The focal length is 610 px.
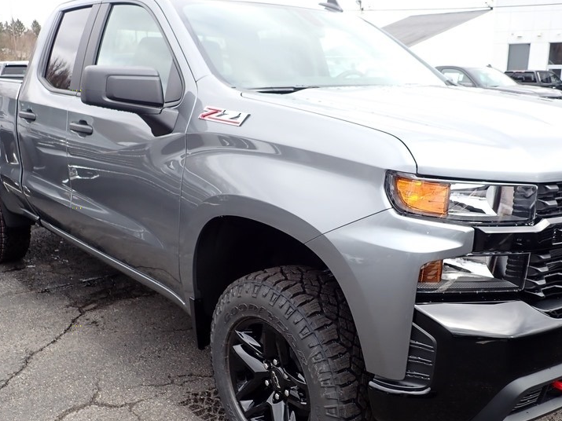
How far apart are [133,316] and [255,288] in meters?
1.93

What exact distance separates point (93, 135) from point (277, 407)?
1.66 meters

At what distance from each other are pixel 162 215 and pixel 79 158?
86 cm

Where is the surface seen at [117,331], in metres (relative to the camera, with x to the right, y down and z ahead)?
(-0.97, 0.72, 3.67)

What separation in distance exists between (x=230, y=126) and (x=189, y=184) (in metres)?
0.31

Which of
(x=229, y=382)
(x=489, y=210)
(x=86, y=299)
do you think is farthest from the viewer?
(x=86, y=299)

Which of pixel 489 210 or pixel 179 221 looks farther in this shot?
pixel 179 221

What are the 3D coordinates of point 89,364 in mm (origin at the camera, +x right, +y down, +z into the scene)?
(-1003, 807, 3244)

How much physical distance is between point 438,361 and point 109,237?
6.37 feet

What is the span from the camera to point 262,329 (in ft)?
7.50

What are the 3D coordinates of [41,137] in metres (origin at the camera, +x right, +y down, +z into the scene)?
(-1.40, -0.42, 3.69)

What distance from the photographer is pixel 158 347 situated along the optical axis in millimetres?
3428

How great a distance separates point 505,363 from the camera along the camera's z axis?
1.72 m

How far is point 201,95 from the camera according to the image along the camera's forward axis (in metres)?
2.51

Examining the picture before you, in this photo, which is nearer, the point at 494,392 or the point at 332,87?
the point at 494,392

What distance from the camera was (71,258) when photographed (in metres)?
5.17

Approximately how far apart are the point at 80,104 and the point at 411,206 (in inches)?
85.1

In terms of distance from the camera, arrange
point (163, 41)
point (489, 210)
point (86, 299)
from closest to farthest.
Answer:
1. point (489, 210)
2. point (163, 41)
3. point (86, 299)

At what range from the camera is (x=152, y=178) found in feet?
8.81

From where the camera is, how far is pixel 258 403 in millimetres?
2417

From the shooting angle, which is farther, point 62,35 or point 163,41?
point 62,35

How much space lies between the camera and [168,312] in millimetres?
3962

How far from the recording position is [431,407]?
1821mm
